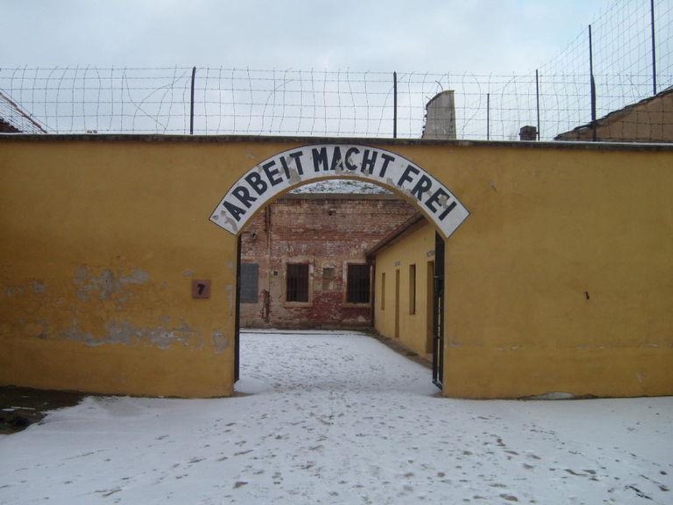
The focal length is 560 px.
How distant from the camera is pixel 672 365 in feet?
23.7

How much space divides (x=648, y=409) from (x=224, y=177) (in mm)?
5870

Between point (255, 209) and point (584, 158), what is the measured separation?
14.3ft

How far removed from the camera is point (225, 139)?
7.19m

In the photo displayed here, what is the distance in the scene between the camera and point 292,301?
72.2ft

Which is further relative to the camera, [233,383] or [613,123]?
[613,123]

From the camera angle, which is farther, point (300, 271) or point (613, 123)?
point (300, 271)

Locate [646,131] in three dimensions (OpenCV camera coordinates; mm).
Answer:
(6533, -2554, 11812)

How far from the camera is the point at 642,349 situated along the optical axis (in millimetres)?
7219

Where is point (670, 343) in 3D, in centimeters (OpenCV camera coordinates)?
(433, 117, 725)

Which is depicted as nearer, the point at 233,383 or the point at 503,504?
the point at 503,504

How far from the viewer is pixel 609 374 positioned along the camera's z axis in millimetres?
7156

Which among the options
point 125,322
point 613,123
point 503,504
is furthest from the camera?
point 613,123

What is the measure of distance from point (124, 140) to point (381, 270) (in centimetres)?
1346

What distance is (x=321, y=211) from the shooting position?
72.7 ft

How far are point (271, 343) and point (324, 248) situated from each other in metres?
7.29

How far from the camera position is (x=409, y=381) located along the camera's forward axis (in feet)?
28.9

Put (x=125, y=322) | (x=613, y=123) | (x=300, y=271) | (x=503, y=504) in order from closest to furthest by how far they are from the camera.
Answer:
1. (x=503, y=504)
2. (x=125, y=322)
3. (x=613, y=123)
4. (x=300, y=271)

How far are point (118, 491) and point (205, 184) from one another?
13.3 feet

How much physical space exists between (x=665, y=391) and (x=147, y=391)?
6.60 meters

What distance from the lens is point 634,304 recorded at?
23.9 ft

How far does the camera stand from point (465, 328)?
23.3 ft

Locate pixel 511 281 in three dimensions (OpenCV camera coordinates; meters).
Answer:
(2.25, 0.37, 7.21)
